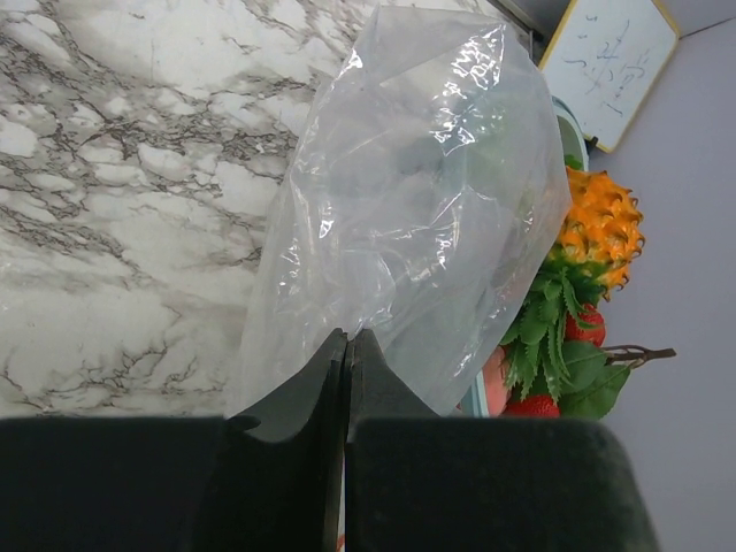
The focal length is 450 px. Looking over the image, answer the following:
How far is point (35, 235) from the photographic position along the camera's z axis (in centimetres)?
28.8

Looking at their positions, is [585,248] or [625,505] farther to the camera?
[585,248]

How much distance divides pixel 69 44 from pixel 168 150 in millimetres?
88

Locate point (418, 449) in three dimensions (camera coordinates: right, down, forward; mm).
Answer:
(3, 12, 32)

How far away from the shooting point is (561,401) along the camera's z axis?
37.2 centimetres

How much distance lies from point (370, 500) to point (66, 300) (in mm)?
337

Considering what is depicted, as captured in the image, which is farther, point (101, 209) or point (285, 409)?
point (101, 209)

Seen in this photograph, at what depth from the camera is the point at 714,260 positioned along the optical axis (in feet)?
2.289

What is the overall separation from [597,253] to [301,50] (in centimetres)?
32.0

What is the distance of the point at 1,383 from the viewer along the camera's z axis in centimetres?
27.6

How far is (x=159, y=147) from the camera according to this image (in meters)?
0.339

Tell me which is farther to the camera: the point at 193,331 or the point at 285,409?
the point at 193,331

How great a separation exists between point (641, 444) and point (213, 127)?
807 millimetres

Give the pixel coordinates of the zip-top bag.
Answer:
(414, 196)

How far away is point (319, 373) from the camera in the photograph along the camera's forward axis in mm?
102

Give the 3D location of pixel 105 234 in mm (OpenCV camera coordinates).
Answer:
(-188, -34, 314)

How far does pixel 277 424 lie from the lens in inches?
2.87

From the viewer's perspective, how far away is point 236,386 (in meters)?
0.369
